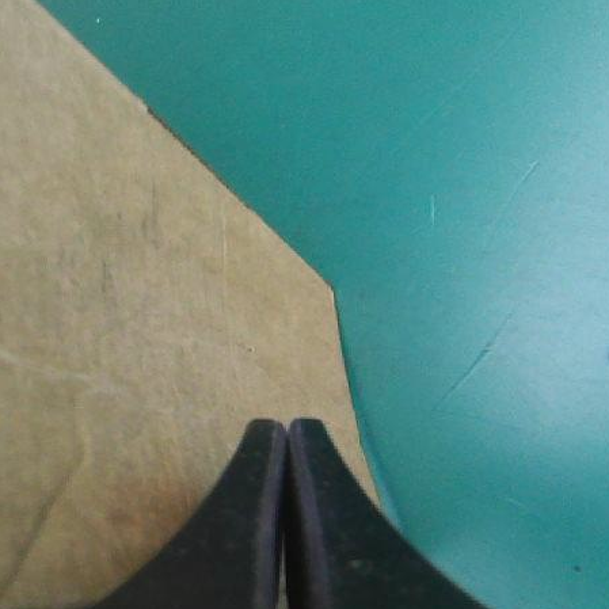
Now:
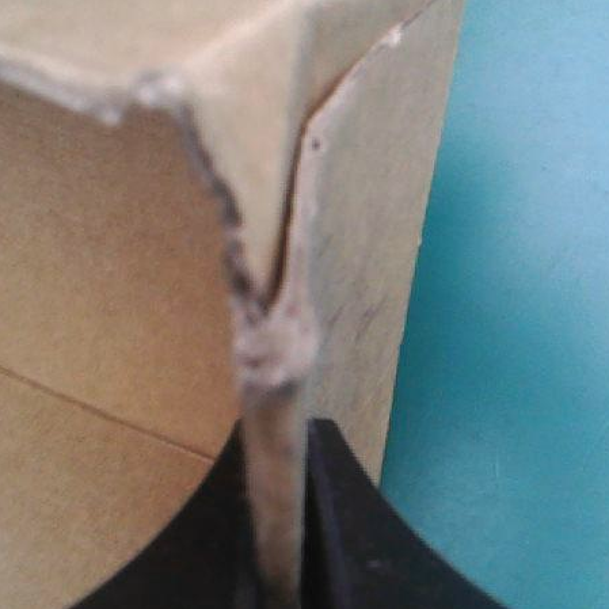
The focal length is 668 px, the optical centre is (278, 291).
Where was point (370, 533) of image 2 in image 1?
on the gripper
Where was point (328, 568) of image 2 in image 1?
on the gripper
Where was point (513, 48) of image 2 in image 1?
out of view
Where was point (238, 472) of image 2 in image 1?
on the gripper
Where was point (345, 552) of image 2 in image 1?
on the gripper
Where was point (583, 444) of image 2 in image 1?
[494, 194]
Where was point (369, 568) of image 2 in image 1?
on the gripper
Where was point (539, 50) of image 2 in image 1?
out of view
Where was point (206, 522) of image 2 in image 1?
on the gripper
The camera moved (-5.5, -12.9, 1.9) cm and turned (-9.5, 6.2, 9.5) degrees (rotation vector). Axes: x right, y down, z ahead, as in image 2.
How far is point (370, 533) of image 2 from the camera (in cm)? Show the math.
Same point in image 1: it moves with the camera, so can't triangulate
Depth by eye ≈ 8.2 cm
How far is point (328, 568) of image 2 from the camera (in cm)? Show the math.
Same point in image 1: it moves with the camera, so can't triangulate
Depth by eye ≈ 7.5 cm
